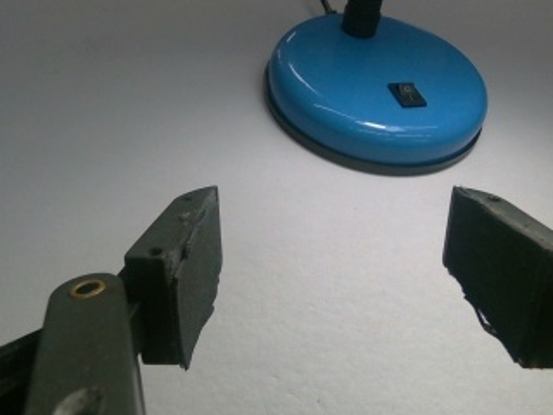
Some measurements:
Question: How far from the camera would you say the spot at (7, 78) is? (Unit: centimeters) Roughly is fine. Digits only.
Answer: 23

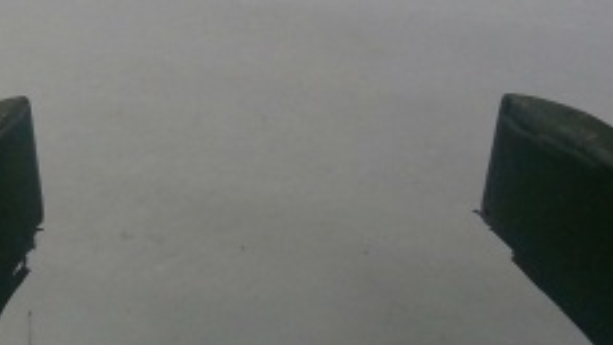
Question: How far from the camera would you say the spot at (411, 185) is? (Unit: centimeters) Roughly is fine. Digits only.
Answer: 15

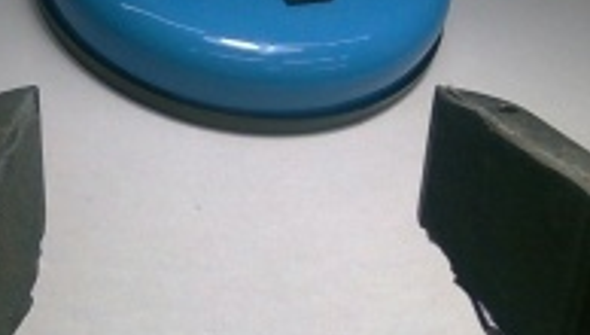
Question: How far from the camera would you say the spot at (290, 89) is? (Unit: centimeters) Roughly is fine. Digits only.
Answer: 18

